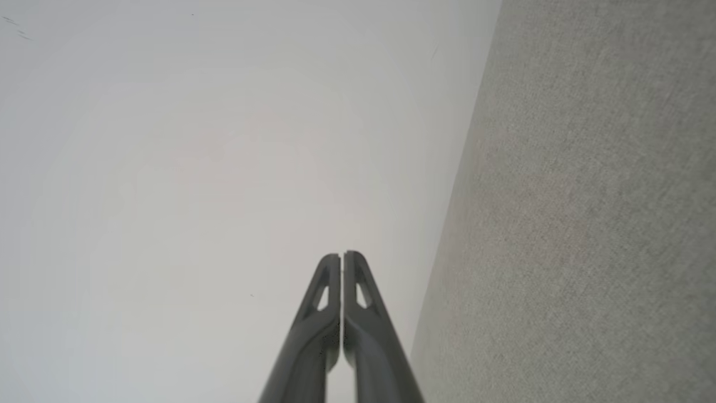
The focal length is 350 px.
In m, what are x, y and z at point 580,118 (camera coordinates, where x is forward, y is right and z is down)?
(0.196, 0.119, -0.045)

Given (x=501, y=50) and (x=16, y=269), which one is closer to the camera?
(x=501, y=50)

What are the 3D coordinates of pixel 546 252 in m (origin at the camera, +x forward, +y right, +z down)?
(0.218, 0.113, 0.031)

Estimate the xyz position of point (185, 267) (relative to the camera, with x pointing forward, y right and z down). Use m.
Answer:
(0.695, -0.351, 0.134)

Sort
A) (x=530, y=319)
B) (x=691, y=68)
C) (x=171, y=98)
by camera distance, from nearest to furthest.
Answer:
(x=691, y=68) → (x=530, y=319) → (x=171, y=98)

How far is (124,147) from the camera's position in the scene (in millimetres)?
574

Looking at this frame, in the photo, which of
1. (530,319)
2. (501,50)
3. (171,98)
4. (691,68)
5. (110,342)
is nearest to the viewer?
(691,68)

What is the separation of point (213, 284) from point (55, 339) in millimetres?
433

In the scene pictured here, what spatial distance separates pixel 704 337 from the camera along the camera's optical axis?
13.1 centimetres

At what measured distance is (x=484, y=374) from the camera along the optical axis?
294mm

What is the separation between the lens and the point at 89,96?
532mm

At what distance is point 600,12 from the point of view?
184 mm

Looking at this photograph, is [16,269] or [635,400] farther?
[16,269]

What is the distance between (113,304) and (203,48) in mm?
575

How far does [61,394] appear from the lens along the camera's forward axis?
0.826 m

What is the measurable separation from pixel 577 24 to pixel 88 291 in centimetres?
89.7

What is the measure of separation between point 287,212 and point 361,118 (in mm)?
225

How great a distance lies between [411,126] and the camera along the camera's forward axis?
23.89 inches

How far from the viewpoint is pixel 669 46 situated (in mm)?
145

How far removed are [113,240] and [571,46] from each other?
76.0cm

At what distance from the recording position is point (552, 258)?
212mm

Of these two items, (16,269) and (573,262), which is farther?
(16,269)

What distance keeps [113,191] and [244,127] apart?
0.902 feet
